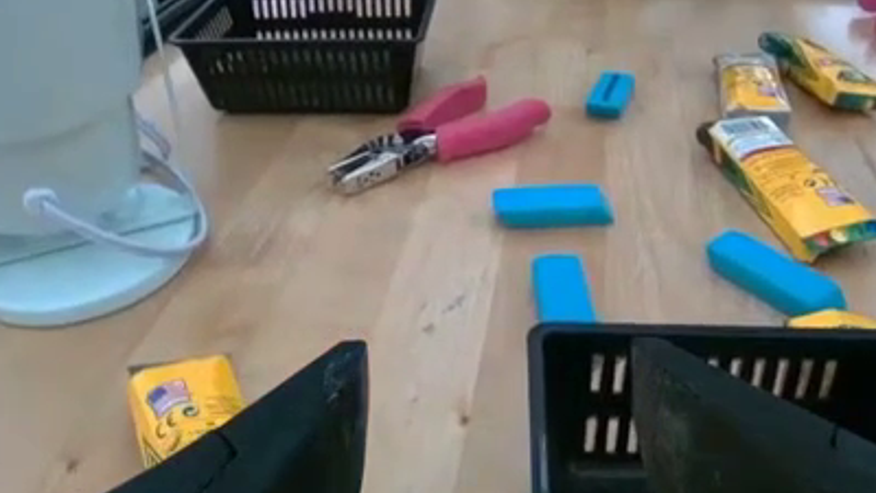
Q: Relative distance to fingertips: is the yellow crayon box at (826, 77) or the pliers at (441, 134) closer?
A: the pliers
Q: What distance along the pointing axis separates the jaws from the yellow crayon pack at (815, 218)? In meters, please.
A: 0.210 m
Q: Looking at the gripper, is the yellow crayon pack at (815, 218) off to its left or its right?
A: right
